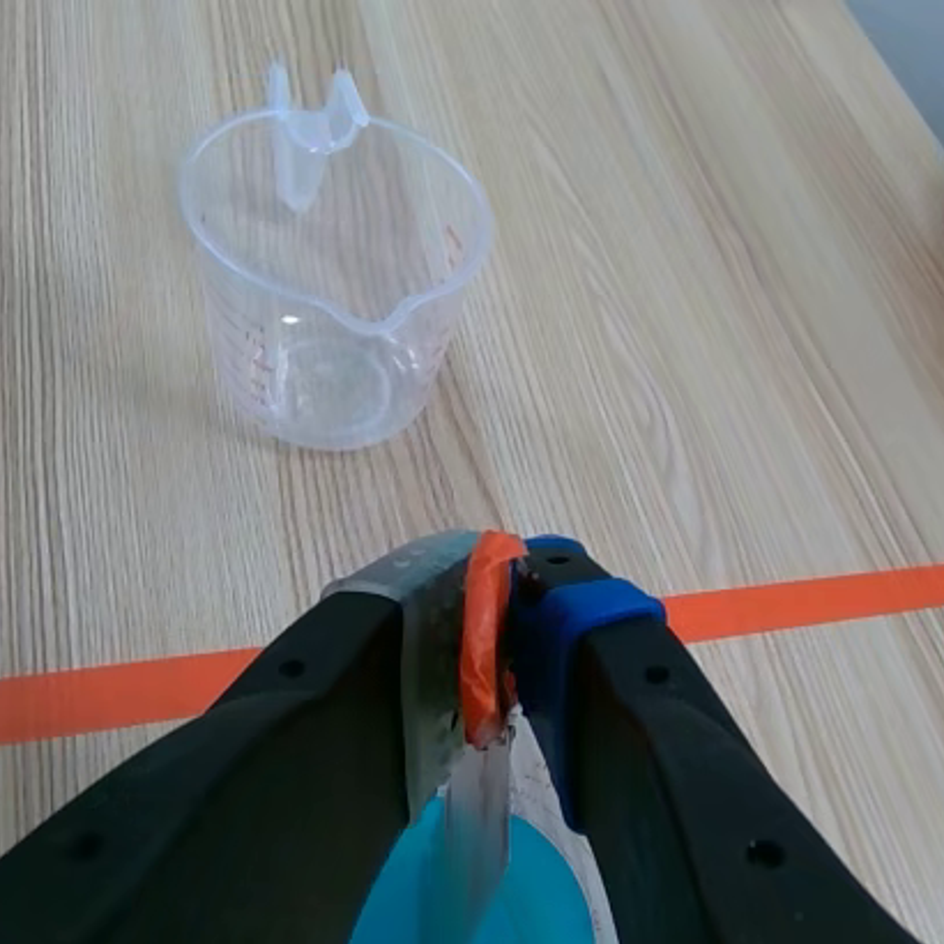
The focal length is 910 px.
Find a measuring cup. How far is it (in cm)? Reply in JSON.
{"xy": [339, 229], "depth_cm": 33.3}
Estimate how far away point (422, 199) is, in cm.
31.0
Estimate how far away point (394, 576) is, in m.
0.112
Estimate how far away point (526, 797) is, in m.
0.284
